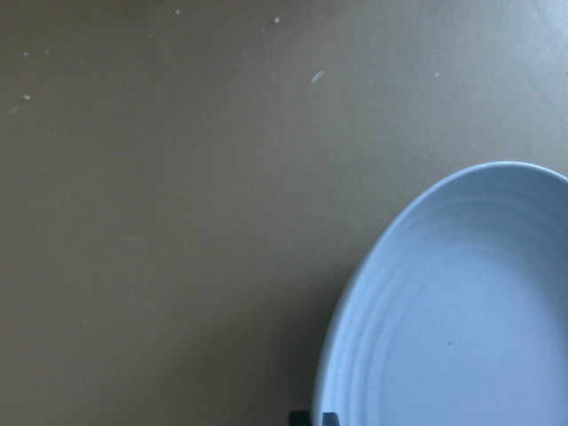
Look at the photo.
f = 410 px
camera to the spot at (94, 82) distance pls 7.1 in.
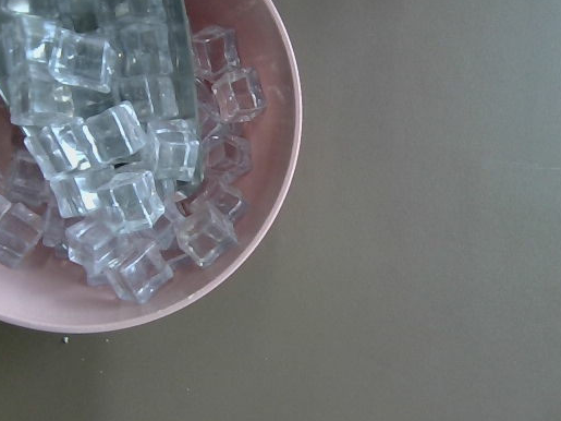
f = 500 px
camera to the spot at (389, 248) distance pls 13.6 in.
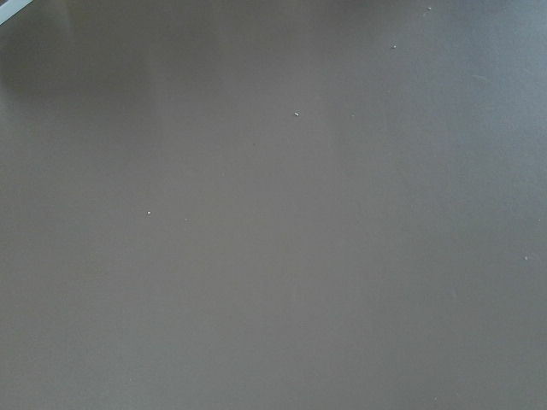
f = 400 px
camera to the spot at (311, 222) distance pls 13.3 in.
